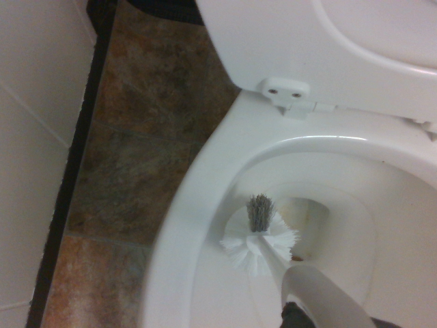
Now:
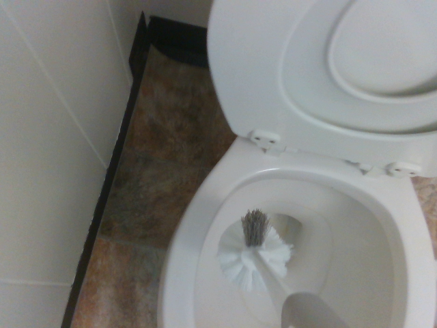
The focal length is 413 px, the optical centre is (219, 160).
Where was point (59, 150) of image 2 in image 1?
out of view
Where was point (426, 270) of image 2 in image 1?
out of view
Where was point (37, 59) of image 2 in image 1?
out of view
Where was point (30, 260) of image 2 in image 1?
out of view
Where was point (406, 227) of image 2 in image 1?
out of view
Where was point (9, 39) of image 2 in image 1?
out of view
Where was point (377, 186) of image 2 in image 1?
out of view
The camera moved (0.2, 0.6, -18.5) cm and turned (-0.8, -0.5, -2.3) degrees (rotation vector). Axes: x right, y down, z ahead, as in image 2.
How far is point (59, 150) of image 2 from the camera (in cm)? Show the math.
Same point in image 1: out of view, so can't triangulate
Estimated depth ≈ 62.0 cm
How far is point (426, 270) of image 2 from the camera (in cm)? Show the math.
Same point in image 1: out of view, so can't triangulate
Estimated depth ≈ 54.4 cm
